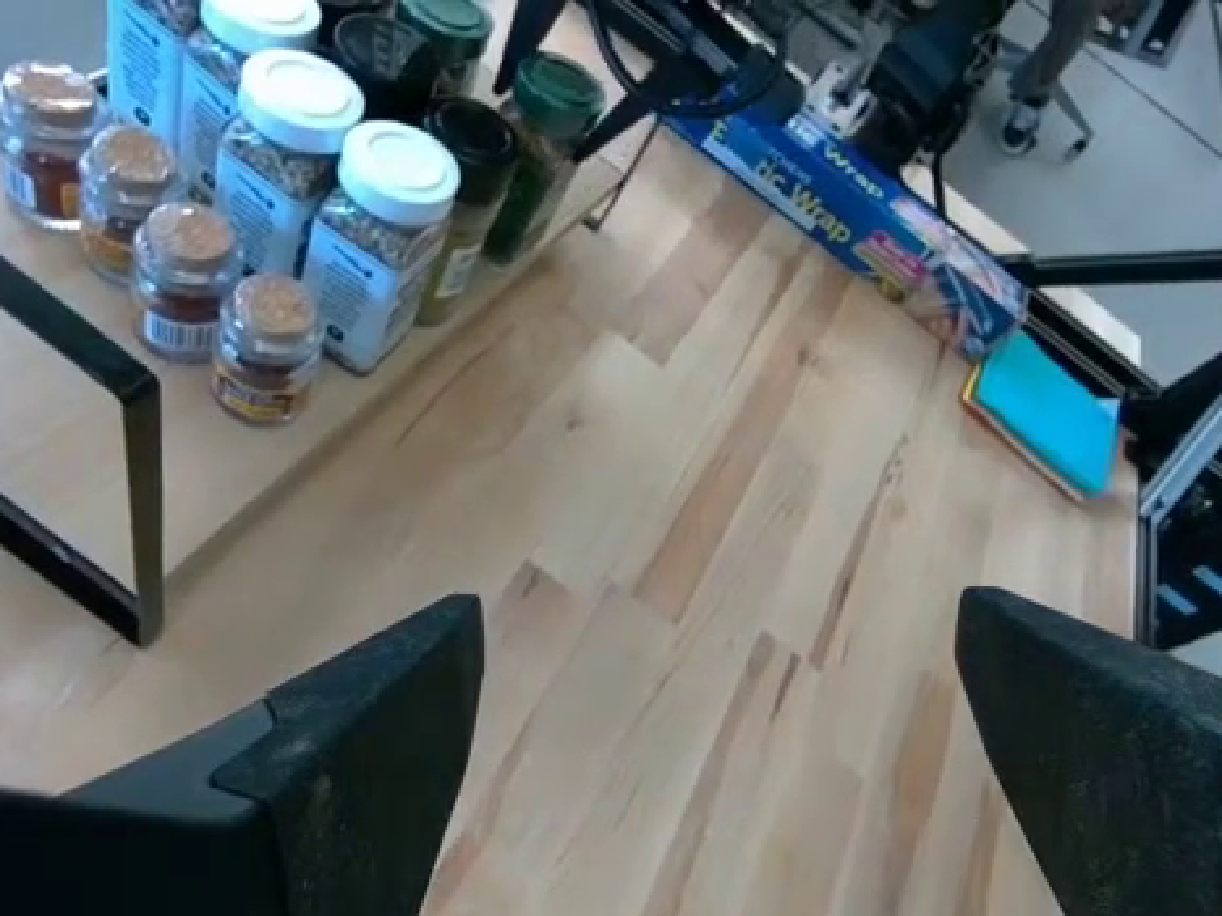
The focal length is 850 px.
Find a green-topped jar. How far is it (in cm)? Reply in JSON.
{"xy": [556, 103], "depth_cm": 39.0}
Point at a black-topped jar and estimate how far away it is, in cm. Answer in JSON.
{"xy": [467, 126], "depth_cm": 36.2}
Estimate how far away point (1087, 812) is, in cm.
8.0
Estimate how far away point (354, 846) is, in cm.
7.1
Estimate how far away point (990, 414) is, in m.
0.69
